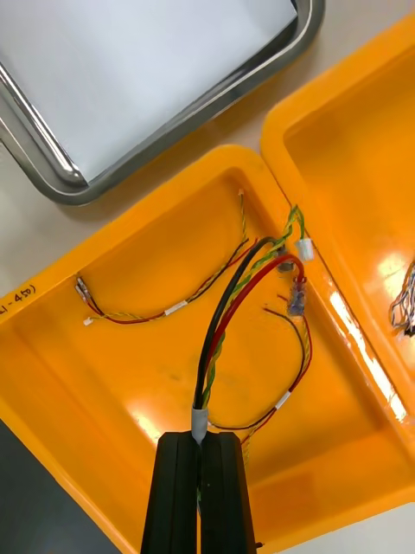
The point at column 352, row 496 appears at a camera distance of twelve inches.
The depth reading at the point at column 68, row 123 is eleven inches.
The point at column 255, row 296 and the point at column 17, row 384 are nine inches apart.
